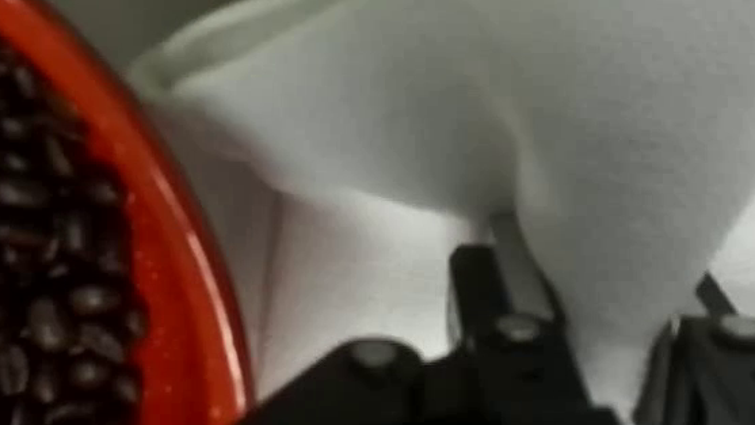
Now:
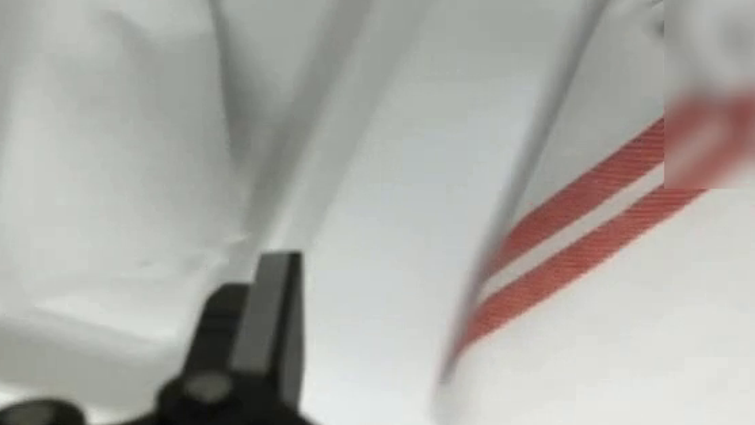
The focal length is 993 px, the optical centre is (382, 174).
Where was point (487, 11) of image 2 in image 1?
out of view
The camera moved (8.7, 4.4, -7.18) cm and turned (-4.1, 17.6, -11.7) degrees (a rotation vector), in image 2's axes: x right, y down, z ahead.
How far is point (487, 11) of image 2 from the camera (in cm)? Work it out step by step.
Same point in image 1: out of view, so can't triangulate
Estimated depth ≈ 28.3 cm
